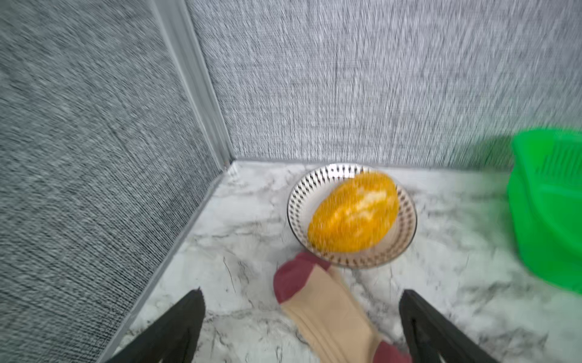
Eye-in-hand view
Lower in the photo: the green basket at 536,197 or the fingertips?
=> the fingertips
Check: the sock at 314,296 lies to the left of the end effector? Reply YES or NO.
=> NO
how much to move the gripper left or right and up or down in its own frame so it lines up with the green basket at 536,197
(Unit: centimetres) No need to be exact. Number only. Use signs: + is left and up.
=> [-29, -4]
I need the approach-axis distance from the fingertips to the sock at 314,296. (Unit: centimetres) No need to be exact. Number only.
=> 9
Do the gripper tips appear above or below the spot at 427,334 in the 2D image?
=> above
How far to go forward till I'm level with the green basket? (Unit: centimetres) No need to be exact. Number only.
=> 15
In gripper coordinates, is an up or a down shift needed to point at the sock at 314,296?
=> down
